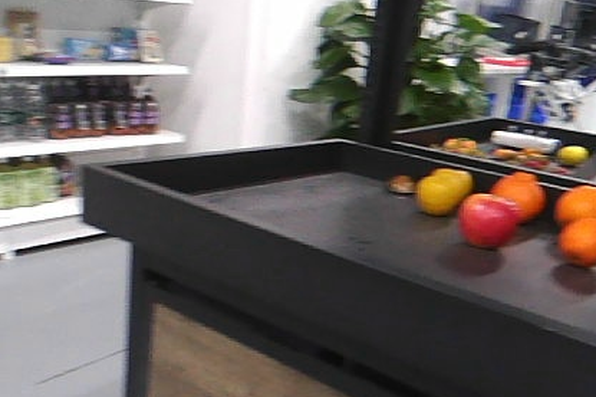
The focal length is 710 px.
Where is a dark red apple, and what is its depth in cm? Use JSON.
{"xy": [490, 216], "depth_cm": 114.9}
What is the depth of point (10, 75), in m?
2.78
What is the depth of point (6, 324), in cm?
225.4
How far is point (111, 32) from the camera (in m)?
3.24
